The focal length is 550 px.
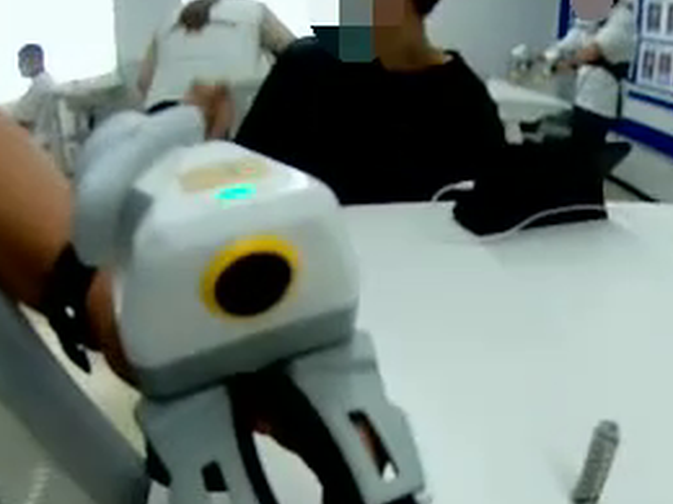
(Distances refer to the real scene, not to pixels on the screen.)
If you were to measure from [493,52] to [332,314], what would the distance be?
16.067ft

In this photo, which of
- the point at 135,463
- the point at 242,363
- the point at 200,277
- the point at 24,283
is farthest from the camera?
the point at 135,463

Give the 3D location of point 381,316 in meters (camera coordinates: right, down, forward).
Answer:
(0.039, 0.056, 0.471)

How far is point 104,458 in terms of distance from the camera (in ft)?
0.938

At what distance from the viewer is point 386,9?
621mm

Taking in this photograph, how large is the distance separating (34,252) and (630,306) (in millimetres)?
492

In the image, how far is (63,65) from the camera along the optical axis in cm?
434.4

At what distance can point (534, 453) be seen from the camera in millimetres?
303

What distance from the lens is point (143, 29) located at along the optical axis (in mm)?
4328

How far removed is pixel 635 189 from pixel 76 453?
3.895 m

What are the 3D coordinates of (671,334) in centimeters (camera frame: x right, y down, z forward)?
(30.0, 6.5, 41.9)

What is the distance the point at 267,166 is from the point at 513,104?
80.46 inches

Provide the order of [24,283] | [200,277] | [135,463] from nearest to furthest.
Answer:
[200,277], [24,283], [135,463]

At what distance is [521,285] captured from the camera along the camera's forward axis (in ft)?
1.695

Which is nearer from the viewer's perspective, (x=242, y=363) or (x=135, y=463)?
(x=242, y=363)

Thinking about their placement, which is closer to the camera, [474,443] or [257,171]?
[257,171]

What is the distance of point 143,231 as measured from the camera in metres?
0.137

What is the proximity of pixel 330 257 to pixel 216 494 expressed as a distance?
78 millimetres

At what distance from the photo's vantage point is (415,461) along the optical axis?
0.158m

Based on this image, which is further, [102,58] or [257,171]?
[102,58]

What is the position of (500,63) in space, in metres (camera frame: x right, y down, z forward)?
(1.405, -1.751, 4.560)

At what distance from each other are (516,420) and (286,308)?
239 mm

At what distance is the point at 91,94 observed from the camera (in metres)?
4.361
